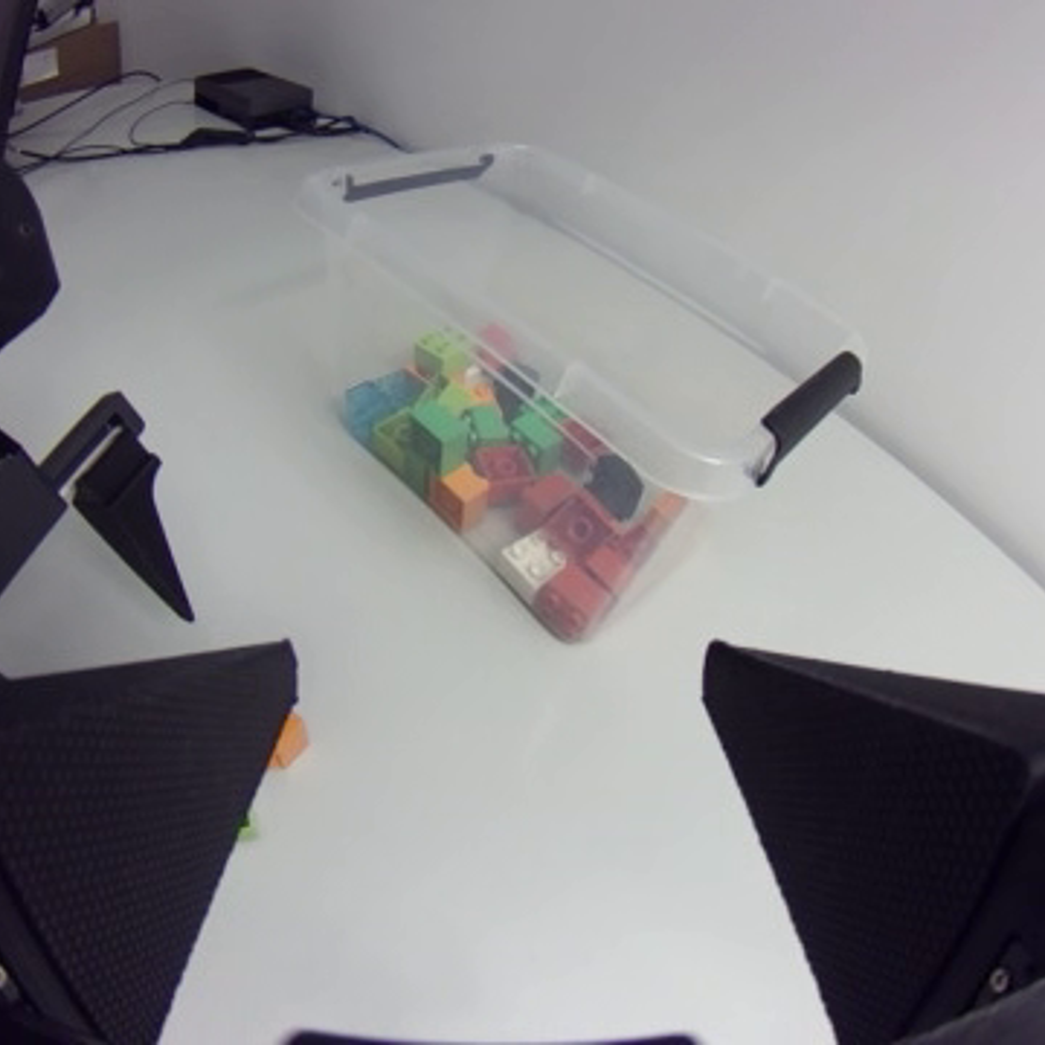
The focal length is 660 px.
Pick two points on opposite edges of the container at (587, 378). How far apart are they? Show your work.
Physical size ≈ 23.5 cm
Edges: (395, 474), (655, 209)
Size in the image = √((655 - 395)² + (474 - 209)²) = 371 px
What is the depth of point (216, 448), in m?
0.42
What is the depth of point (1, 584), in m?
0.18
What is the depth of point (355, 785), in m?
0.29
